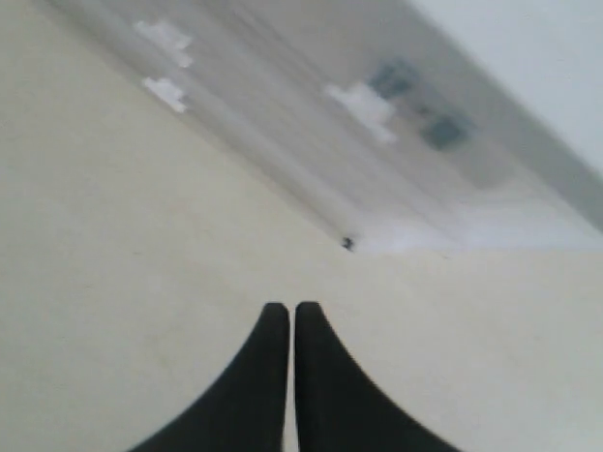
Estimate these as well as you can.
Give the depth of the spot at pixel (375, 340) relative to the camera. The spot at pixel (375, 340) sits about 0.349 m away.
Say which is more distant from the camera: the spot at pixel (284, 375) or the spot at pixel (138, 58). The spot at pixel (138, 58), it's more distant.
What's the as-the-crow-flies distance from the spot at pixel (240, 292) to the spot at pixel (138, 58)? About 0.172 m.
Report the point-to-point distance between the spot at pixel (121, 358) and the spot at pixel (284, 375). They're about 0.258 m apart.
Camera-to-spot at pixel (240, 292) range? That's 0.328 m.
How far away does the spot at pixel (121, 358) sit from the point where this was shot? It's about 0.310 m away.
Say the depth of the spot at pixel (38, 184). The spot at pixel (38, 184) sits about 0.304 m away.
